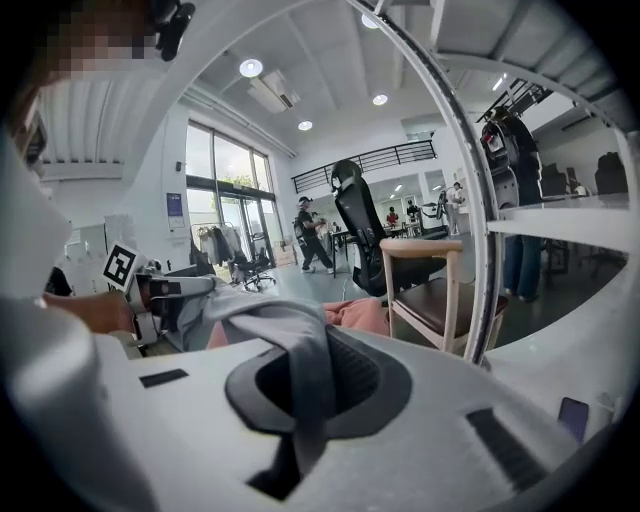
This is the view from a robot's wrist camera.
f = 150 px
I'd like the distance from the camera to point (200, 247).
=> 8.5 ft
Going by depth from the camera, is point (399, 172) the nearer one relative to point (362, 251)? Write 1 for yes and 0 for no.
=> 0
What's the range from the camera to point (292, 253)?
=> 16.1 ft
Give me the depth of point (210, 142).
=> 10.2 ft
Estimate how far from the lens point (331, 126) is.
=> 17.6 ft
What's the camera depth reading for point (286, 159)?
=> 20.4 ft
What is the true 3D distance from point (210, 142) to point (292, 253)?
=> 13.9 ft
